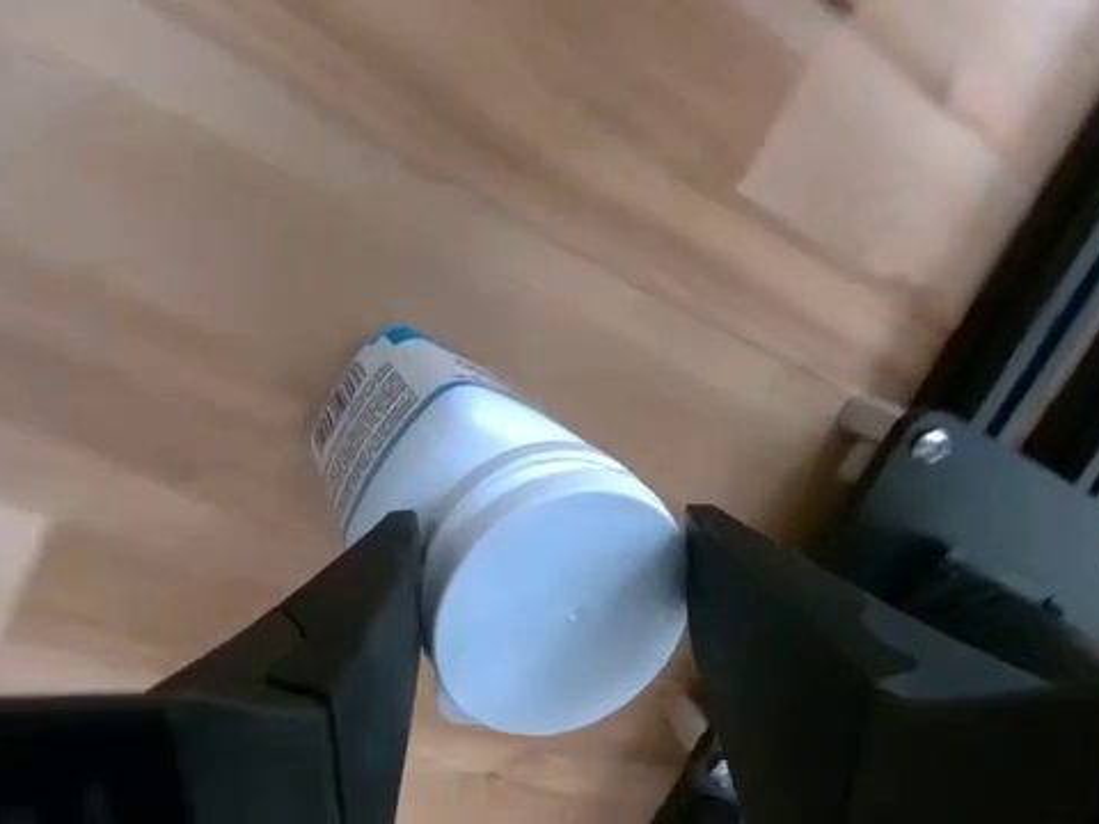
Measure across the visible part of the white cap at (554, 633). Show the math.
Real size ≈ 3.9 cm
Edges: (554, 461), (554, 733)
Apparent size = 733 - 461 = 272 px
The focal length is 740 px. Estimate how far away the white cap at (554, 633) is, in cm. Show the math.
Distance = focal length · real size / apparent size = 740 · 3.9 / 272 = 10.6 cm
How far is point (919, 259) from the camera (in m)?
0.206
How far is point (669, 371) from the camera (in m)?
0.191
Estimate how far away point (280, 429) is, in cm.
16.3
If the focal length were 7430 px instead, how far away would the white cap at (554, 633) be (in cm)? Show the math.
Distance = focal length · real size / apparent size = 7430 · 3.9 / 272 = 106.5 cm
